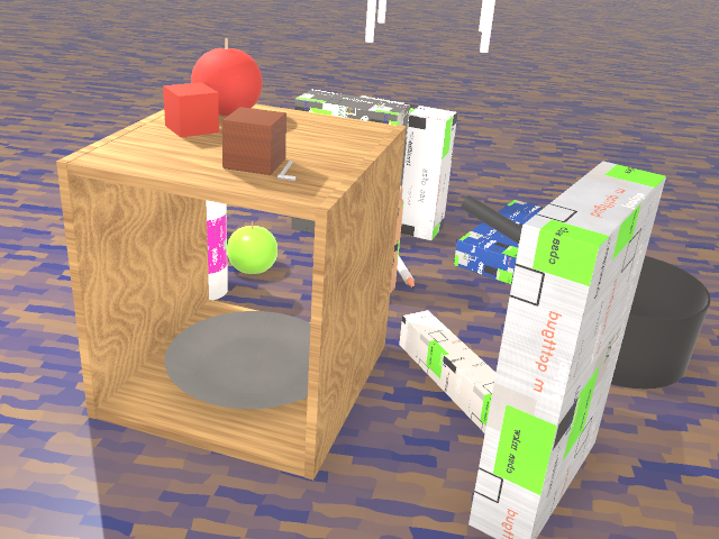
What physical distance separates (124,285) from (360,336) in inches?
9.71

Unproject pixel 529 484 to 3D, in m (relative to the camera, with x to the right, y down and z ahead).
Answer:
(0.139, 0.176, 0.631)

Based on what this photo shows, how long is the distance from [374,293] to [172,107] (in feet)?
0.920

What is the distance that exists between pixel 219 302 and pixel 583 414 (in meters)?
0.488

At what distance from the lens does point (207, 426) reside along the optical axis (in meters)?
0.766

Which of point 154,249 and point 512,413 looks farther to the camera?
point 154,249

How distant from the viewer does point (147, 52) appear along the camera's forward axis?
222.7cm

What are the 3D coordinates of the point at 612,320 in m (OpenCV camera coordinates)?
(0.217, 0.044, 0.661)

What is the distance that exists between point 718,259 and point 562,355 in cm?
77.2

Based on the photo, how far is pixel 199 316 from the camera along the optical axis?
94.9 centimetres

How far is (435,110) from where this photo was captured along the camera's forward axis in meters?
1.170

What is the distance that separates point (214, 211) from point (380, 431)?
1.146ft

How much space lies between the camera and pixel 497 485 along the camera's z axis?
65.1 cm

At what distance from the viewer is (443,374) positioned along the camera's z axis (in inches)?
33.68

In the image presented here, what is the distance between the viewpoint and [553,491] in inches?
26.55

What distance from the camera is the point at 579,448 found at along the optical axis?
722mm

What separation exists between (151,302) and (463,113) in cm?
120.1

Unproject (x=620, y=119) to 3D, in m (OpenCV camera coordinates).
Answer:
(0.645, -0.371, 1.907)

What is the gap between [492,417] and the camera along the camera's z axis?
627 mm
